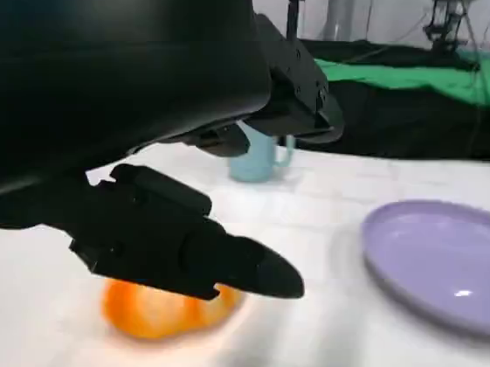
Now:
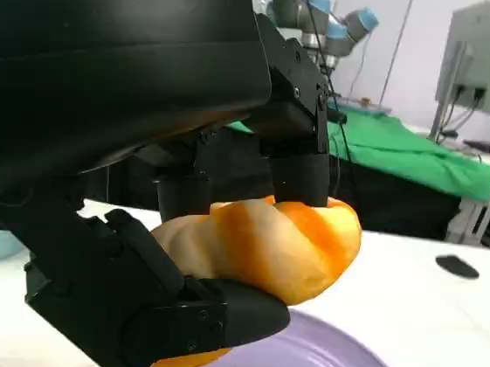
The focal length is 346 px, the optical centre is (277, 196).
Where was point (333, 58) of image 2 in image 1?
[461, 5]
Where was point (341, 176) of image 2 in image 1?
[481, 122]
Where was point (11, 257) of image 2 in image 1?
[264, 181]
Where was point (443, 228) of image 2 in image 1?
out of view
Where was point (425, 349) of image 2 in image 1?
out of view
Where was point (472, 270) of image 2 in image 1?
out of view
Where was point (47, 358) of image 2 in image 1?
[318, 229]
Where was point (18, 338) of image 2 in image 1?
[297, 220]
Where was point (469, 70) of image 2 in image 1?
out of view
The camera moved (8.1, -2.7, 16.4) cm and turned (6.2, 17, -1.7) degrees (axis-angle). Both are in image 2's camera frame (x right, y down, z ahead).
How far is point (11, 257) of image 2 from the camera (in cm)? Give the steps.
Same point in image 1: (264, 181)
Lens distortion: small
With the camera's turn undone = (264, 181) rotated by (-6.2, -17, 1.7) degrees = (157, 217)
Shift in x = 157 − 11 = 146 px
Pixels from centre = 157 − 277 = -120 px
Depth = (focal length × move right − pixels from centre × move ahead) / shift = (346 × 8.1 − (-120) × 16.4) / 146 = (2802.6 − (-1968)) / 146 = 4770.6 / 146 = 32.7 cm
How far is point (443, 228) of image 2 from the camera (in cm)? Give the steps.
Same point in image 1: out of view, so can't triangulate
Depth ≈ 75.2 cm
